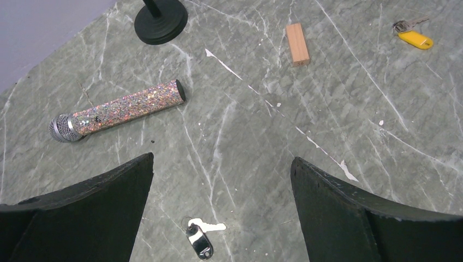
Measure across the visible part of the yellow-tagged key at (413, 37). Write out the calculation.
Actual size: about 4.5 cm
Edges: (402, 32), (431, 46)
Apparent size = sqrt((431 - 402)^2 + (46 - 32)^2) = 32 px
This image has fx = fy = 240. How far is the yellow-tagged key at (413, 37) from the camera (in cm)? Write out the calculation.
Distance from the camera = focal length * actual size / apparent size = 240 * 4.5 / 32 = 33.8 cm
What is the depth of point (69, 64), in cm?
49.2
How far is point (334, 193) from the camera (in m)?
0.087
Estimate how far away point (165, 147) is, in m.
0.378
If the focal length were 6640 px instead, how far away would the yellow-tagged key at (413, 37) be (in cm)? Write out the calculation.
Distance from the camera = focal length * actual size / apparent size = 6640 * 4.5 / 32 = 933.8 cm
